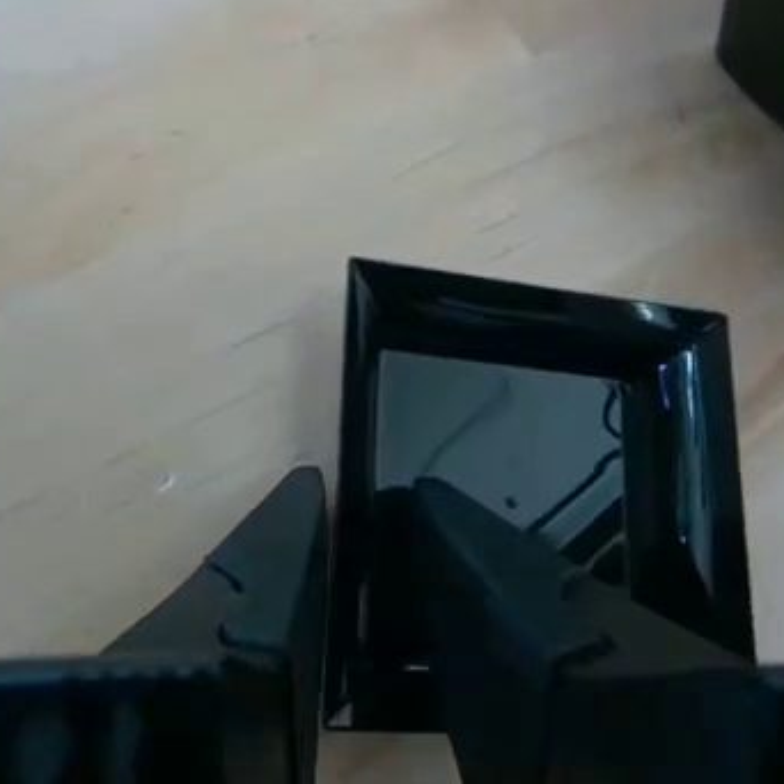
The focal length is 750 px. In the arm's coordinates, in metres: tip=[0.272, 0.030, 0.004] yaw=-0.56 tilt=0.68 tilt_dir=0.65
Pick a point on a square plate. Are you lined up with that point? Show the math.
Square plate: pixel (542, 450)
Spot straight below the gripper: (375, 507)
Error right in the image ≈ 0.025 m
Error up in the image ≈ 0.009 m
Image right, in the arm's axes = (cos(yaw), sin(yaw)) = (cos(-0.56), sin(-0.56)) = (0.847, -0.531)
Image up, in the arm's axes = (-sin(yaw), cos(yaw)) = (0.531, 0.847)
Move = error right · image right + error up · image up = 0.025 · (0.847, -0.531) + 0.009 · (0.531, 0.847) = (0.026, -0.006) m
Target = tip + move = (0.272, 0.030) + (0.026, -0.006) = (0.298, 0.024) m
Length of the move = √(0.026² + (-0.006)²) = 0.027 m
Lined up (within 0.02 m)? 0.027 ≥ 0.02, so no
